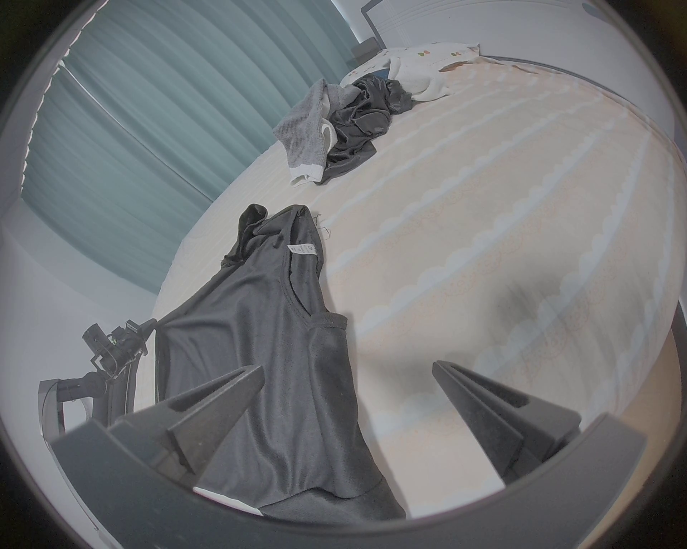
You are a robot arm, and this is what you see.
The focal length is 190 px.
Q1. Need the farther of the spot at (334, 150) and the spot at (407, 406) from the camera.
A1. the spot at (334, 150)

Q2. Which one is farther, camera-wise: the spot at (317, 364) or the spot at (423, 246)?
A2. the spot at (423, 246)

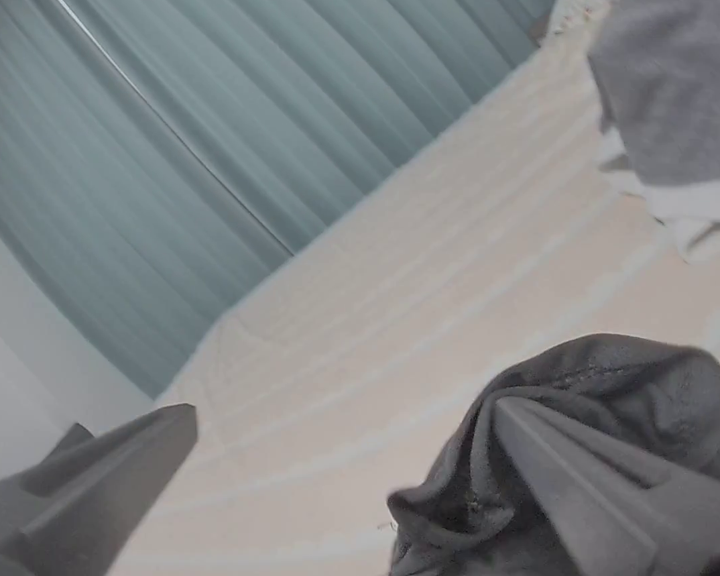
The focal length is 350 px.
Q3. Need the farther of the spot at (167, 49) and the spot at (491, 330) from the camera.
A3. the spot at (167, 49)

Q4. Which one is farther, camera-wise: the spot at (286, 301) or the spot at (330, 418)?
A4. the spot at (286, 301)

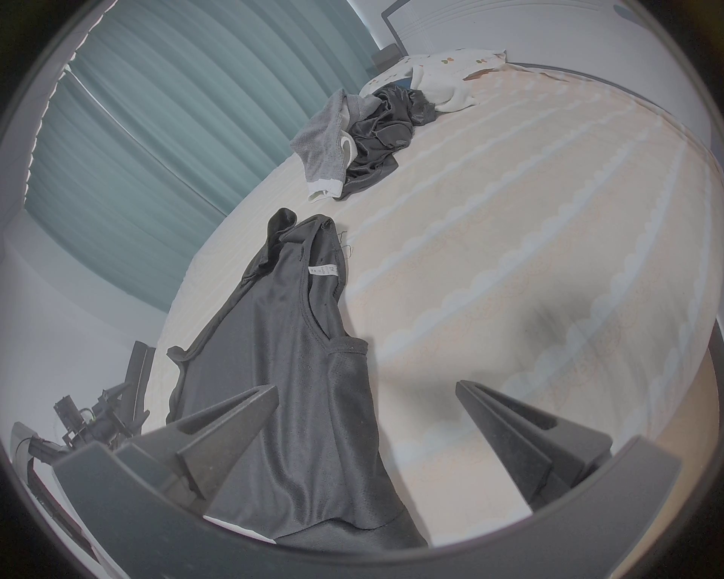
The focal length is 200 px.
Q5. Need the farther of the spot at (198, 190) and the spot at (316, 389) from the camera.
A5. the spot at (198, 190)

Q6. Which one is farther, camera-wise: the spot at (346, 365) or the spot at (491, 359)?
A6. the spot at (346, 365)

